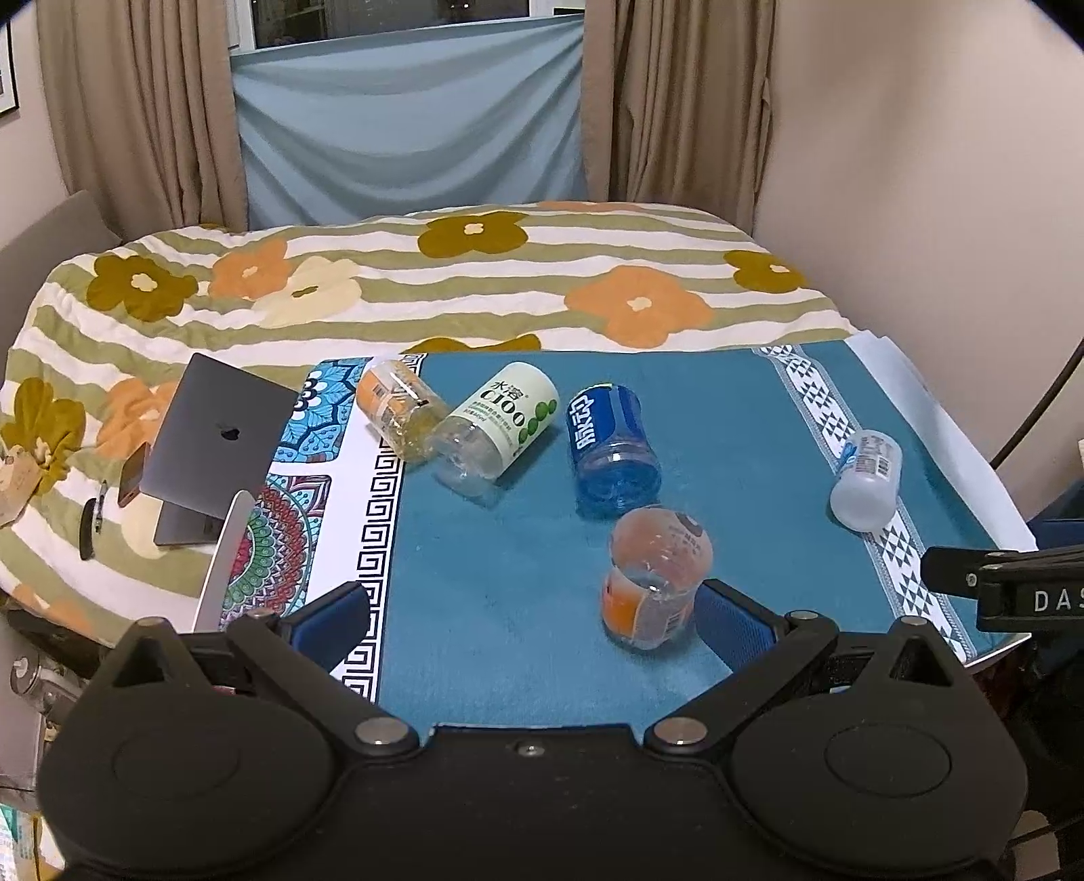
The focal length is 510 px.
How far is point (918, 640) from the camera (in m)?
0.075
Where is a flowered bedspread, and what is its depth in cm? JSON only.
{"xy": [475, 285], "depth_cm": 97.5}
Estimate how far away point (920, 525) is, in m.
0.369
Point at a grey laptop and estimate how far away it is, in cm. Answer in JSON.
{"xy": [211, 441], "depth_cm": 61.0}
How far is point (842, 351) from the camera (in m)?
0.548
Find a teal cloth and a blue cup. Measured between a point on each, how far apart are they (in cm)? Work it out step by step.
Teal cloth: pixel (509, 583), depth ≈ 35.1 cm
Blue cup: pixel (614, 451), depth ≈ 34.8 cm
Gap in the image plane ≈ 11.8 cm
Depth gap = 35.1 - 34.8 = 0.3 cm
Distance = √(gap in the image plane² + depth gap²) = √(11.8² + 0.3²) = 11.8 cm
